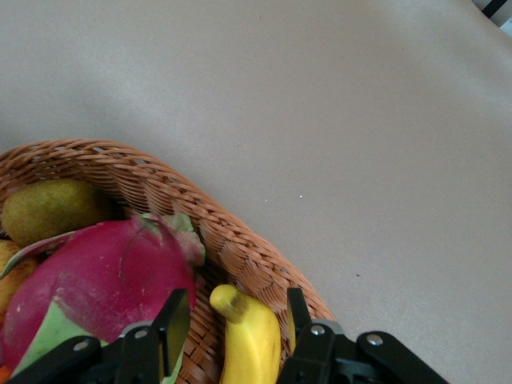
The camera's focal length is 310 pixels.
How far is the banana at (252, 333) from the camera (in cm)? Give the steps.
Real span ≈ 3.6 cm
Endpoints: (224, 337), (279, 330)
Apparent span = √((279 − 224)² + (337 − 330)²) = 55 px
Depth = focal length × real span / apparent span = 310 × 3.6 / 55 = 20.3 cm
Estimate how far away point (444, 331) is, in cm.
25.8
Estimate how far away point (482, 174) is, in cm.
28.2
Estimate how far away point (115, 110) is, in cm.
29.8
